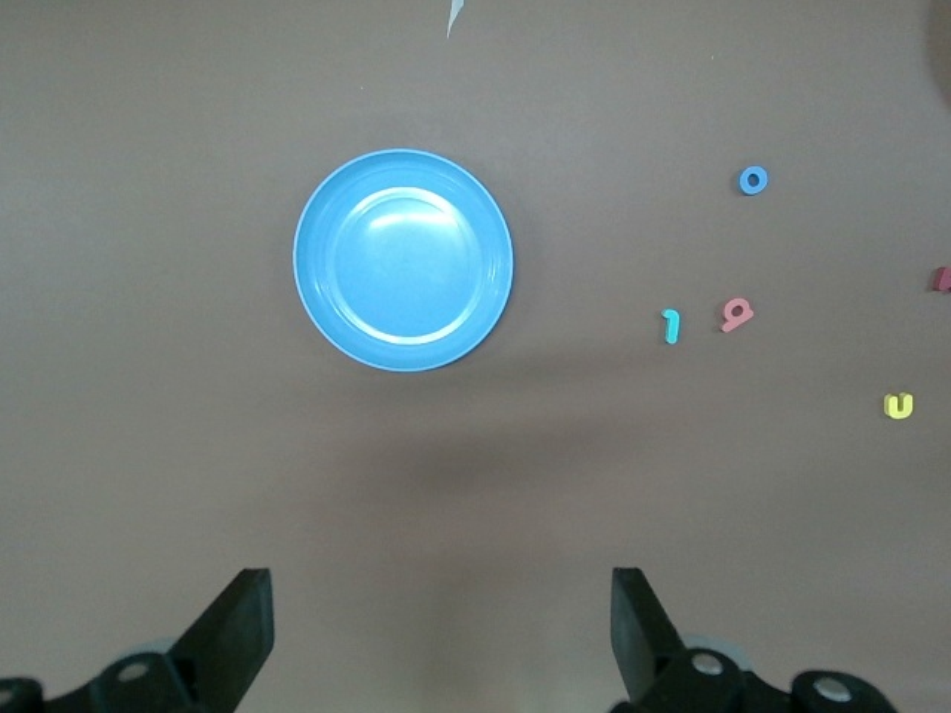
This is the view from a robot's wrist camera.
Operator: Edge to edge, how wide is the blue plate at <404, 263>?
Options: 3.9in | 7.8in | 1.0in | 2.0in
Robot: 7.8in
